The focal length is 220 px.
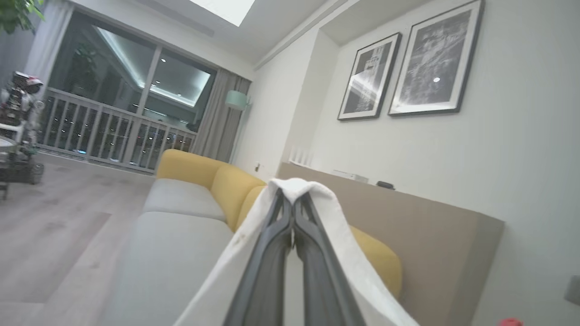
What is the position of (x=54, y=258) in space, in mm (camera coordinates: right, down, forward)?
(-1273, 567, 1110)

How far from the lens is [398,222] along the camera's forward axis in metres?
0.91

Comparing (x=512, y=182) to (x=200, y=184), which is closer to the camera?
(x=512, y=182)

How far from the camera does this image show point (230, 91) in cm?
329.2

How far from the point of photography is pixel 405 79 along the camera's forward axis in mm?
1324

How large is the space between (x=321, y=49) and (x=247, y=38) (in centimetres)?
149.4

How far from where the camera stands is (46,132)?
105.11 inches

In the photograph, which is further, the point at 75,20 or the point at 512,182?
the point at 75,20

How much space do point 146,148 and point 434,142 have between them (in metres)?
3.56

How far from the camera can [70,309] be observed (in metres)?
0.85

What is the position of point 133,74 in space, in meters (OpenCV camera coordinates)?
(-2.258, -1.169, 3.133)

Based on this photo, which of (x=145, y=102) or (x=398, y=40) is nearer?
(x=398, y=40)

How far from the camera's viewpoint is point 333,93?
79.23 inches

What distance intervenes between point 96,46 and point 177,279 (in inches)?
146.17

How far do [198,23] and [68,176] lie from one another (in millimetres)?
2554

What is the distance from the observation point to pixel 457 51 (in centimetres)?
108.9

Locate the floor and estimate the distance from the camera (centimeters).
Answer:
[55,218], 149.9 centimeters

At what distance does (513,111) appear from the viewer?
83.4cm
